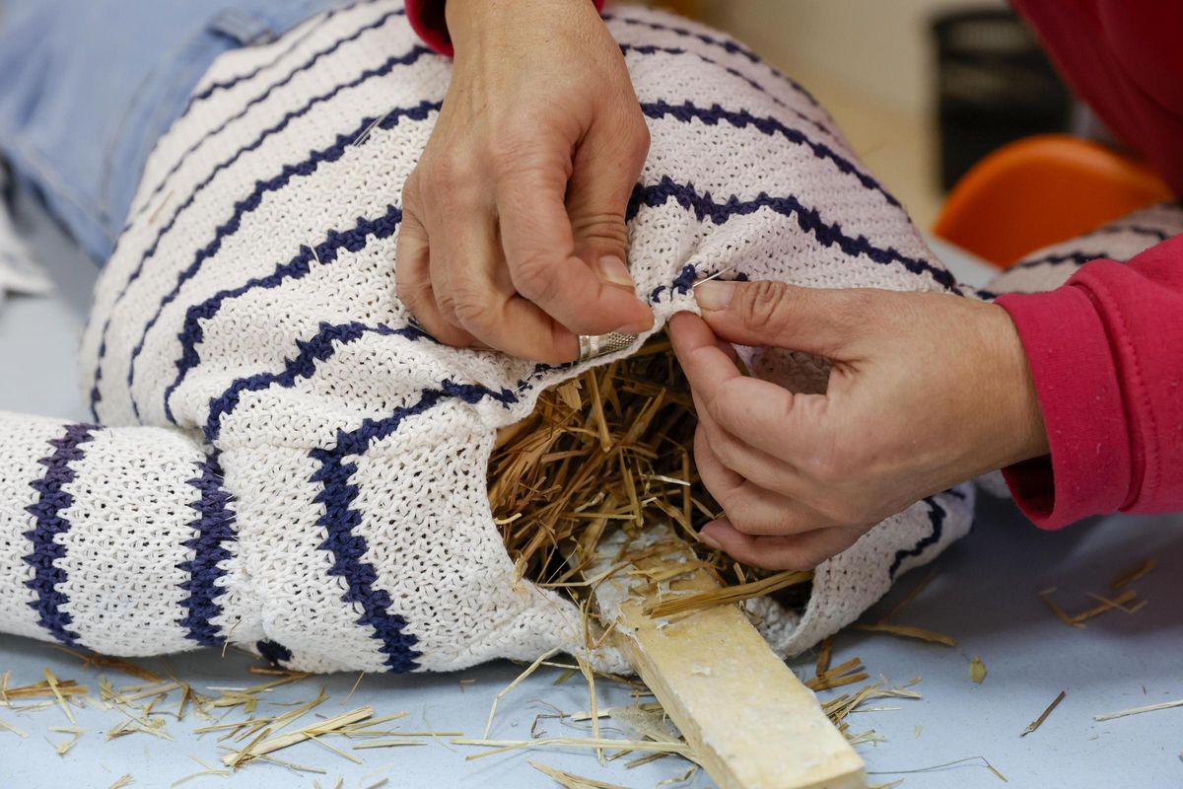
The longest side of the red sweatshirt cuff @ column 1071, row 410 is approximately 9.2 centimetres.
